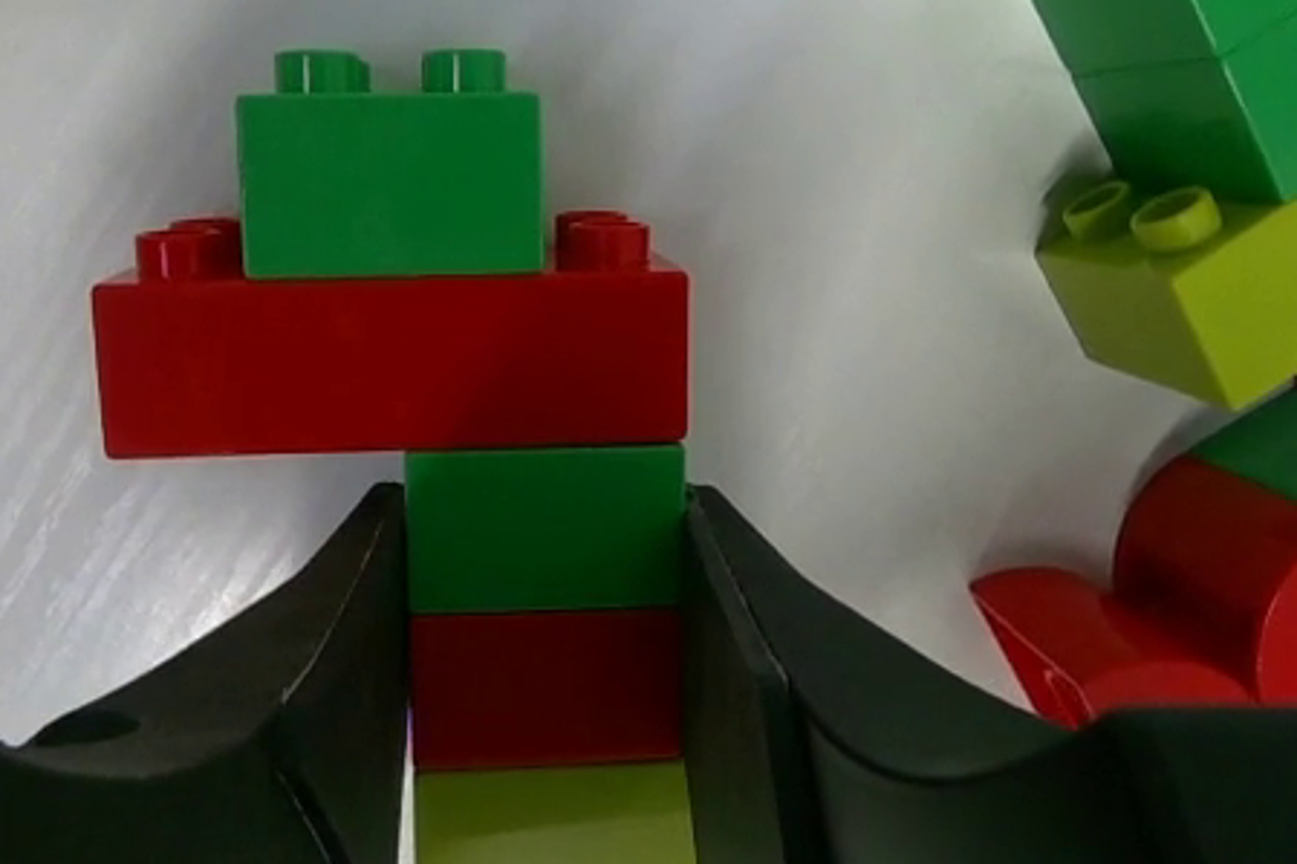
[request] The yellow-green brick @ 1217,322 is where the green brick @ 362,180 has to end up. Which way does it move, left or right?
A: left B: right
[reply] B
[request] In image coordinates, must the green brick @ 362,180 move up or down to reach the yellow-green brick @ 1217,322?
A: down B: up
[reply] A
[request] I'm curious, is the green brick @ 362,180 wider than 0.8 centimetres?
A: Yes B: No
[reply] A
